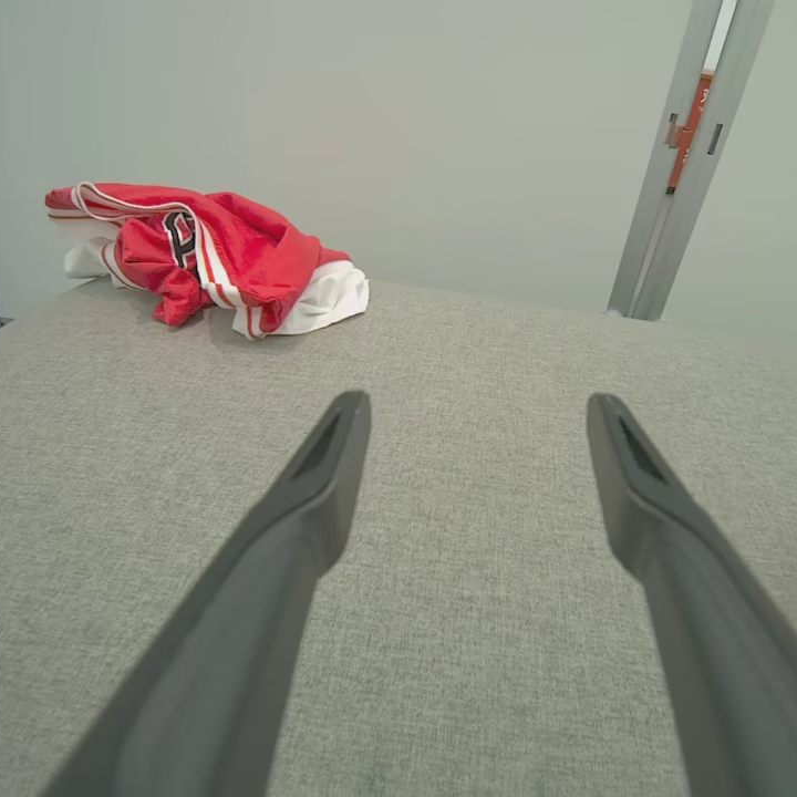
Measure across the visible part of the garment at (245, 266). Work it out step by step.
Physical size ≈ 21.5 cm
Edge pixels: (79, 239), (367, 286)
Size in pixels = √((367 − 79)² + (286 − 239)²) = 292 px
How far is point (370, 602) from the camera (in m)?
0.205
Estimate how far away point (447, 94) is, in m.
0.646
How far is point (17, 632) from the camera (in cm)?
18.3
